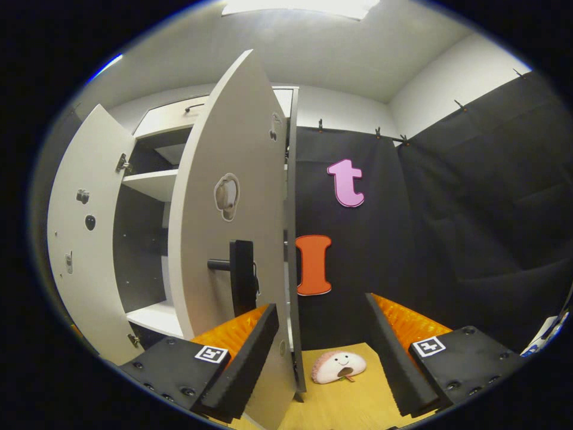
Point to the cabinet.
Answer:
[148,179]

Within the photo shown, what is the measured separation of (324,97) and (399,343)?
2166 mm

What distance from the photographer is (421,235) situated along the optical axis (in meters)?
0.82

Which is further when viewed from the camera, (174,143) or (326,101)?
(326,101)

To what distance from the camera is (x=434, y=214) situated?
2.450 ft

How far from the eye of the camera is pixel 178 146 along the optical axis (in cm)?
52.7

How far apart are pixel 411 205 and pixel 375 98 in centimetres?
188.5

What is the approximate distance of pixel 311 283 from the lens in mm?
777

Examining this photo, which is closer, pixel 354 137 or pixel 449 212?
pixel 449 212

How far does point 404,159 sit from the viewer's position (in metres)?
0.98

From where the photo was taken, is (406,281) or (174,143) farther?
(406,281)

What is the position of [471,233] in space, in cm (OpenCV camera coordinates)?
(78.4, 8.5, 52.4)

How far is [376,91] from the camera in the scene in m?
1.66

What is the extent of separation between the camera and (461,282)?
1.720 feet

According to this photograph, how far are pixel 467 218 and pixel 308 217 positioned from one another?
2.430 feet

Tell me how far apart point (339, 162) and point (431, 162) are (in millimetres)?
520

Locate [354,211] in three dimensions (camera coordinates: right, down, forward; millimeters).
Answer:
(321, -22, 856)

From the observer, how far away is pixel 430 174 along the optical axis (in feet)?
2.56
